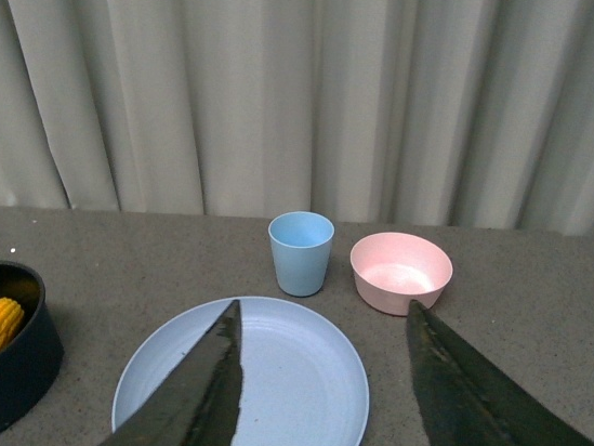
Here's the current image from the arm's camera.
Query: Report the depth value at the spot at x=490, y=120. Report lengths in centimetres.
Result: Roughly 62.6 centimetres.
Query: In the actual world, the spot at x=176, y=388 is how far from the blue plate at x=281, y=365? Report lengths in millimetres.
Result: Just about 383 millimetres.
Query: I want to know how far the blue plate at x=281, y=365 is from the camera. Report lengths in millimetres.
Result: I'd estimate 436 millimetres.
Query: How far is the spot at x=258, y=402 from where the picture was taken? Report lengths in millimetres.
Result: That's 400 millimetres.
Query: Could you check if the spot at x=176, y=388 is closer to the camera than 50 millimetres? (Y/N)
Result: N.
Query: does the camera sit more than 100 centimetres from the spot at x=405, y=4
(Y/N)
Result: N.
